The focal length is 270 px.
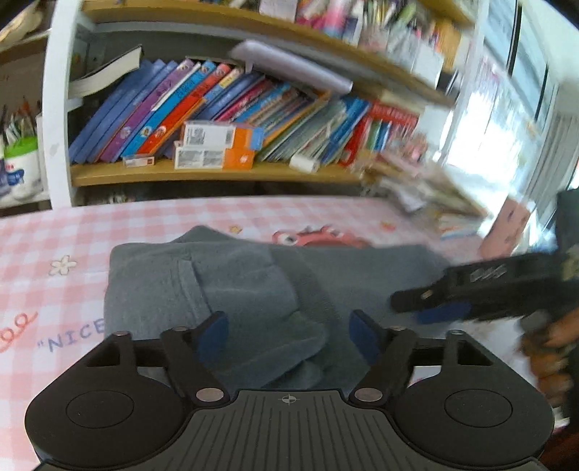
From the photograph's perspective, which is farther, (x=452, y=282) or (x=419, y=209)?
(x=419, y=209)

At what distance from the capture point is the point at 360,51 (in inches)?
16.35

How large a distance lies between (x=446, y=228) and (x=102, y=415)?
645 mm

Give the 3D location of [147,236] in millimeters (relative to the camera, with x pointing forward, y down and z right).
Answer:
(322, -21, -187)

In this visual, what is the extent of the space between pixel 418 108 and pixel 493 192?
129.3 cm

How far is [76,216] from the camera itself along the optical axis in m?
0.316

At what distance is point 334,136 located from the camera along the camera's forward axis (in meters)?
0.602

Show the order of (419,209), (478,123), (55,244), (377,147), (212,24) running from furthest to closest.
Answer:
(478,123)
(377,147)
(419,209)
(212,24)
(55,244)

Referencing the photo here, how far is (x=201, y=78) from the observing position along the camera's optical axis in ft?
1.293

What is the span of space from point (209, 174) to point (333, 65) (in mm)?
398

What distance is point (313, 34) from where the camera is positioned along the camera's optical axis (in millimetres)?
363

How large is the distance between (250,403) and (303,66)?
46.5 cm

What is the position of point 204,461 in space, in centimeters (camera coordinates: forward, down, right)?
(3.9, 4.0, -1.6)

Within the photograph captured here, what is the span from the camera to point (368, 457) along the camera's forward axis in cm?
4.0

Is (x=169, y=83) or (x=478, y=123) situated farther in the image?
(x=478, y=123)

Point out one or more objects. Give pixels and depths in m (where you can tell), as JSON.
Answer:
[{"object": "pink checked tablecloth", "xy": [54, 246]}, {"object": "wooden bookshelf", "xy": [217, 174], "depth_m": 0.456}, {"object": "folded grey fleece garment", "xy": [235, 290]}]

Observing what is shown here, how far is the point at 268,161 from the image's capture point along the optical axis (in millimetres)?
552

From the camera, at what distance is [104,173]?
0.362 metres
